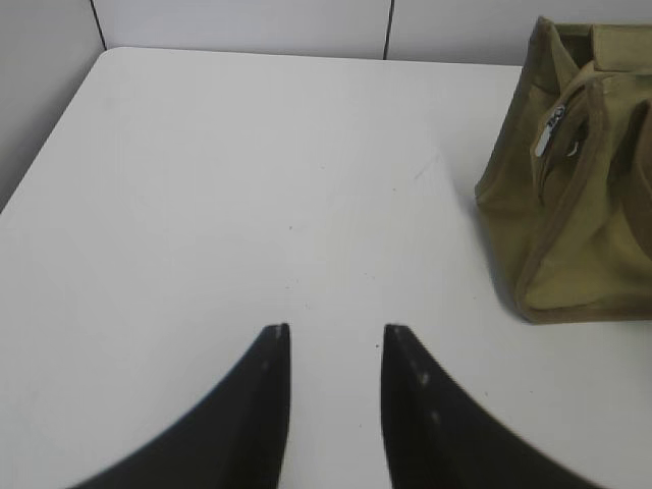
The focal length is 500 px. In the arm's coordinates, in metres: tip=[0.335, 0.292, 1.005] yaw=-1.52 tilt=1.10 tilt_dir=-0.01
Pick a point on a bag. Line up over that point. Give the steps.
Bag: pixel (581, 204)
Going straight down, the gripper lands: below the image
Gap right in the image ≈ 0.186 m
Gap up in the image ≈ 0.195 m
Image right, in the arm's axes = (cos(yaw), sin(yaw)) = (cos(-1.52), sin(-1.52)) = (0.051, -0.999)
Image up, in the arm's axes = (-sin(yaw), cos(yaw)) = (0.999, 0.051)
Move = gap right × image right + gap up × image up = 0.186 × (0.051, -0.999) + 0.195 × (0.999, 0.051) = (0.204, -0.176) m
Target = tip + move = (0.335, 0.292) + (0.204, -0.176) = (0.539, 0.116) m
Length of the move = √(0.204² + (-0.176)²) = 0.269 m
Lined up to begin with (within 0.02 m)? 0.269 ≥ 0.02, so no
